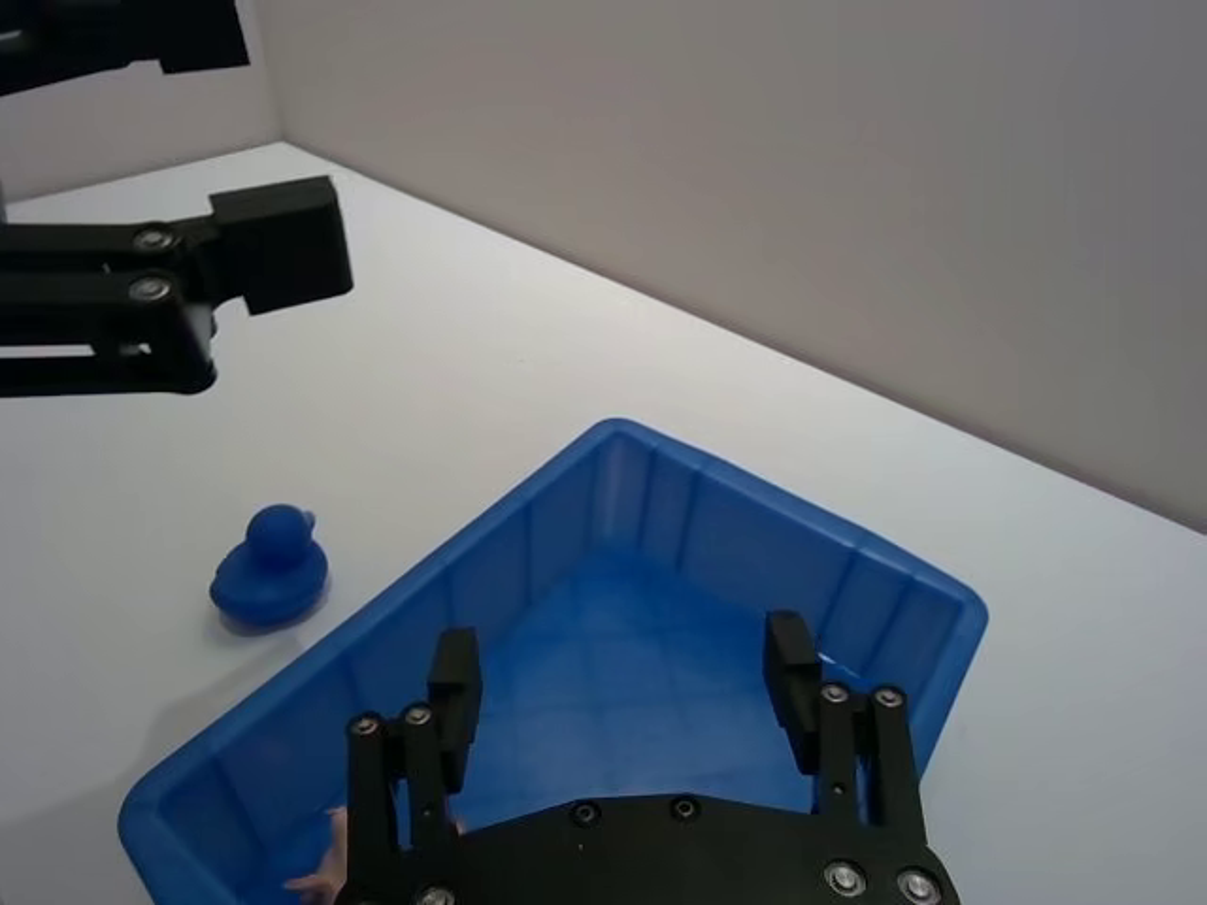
Query: Would the small bright blue ball-headed toy make it through a 0.7 inches-wide passage? (Y/N)
Result: N
